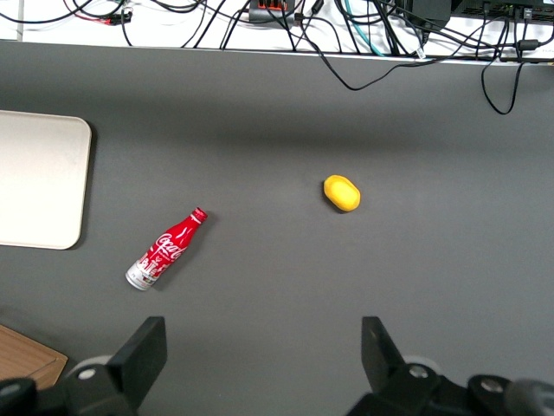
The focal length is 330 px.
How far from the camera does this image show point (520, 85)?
73.6cm

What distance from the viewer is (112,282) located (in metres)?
0.675

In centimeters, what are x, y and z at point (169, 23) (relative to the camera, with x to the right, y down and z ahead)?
(-23.7, -39.2, 70.3)

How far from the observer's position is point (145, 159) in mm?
688

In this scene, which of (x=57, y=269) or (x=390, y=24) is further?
(x=390, y=24)

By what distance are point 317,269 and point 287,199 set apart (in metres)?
0.159

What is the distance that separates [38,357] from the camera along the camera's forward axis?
62.7 cm

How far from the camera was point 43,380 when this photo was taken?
23.61 inches

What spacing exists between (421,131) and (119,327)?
75.5 cm

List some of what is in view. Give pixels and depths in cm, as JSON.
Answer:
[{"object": "red bottle", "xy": [165, 250], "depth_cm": 63.6}]

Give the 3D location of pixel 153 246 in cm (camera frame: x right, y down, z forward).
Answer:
(-24.6, 7.4, 64.3)

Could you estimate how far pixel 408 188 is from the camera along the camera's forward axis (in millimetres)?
713

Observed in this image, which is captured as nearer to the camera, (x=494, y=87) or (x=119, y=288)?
(x=119, y=288)

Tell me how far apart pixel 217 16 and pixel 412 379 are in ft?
2.583

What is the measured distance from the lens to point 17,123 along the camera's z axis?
67.6 centimetres

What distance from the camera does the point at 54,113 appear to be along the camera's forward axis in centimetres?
68.2

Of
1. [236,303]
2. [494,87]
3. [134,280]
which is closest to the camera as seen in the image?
[134,280]

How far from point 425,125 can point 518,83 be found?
0.238 metres
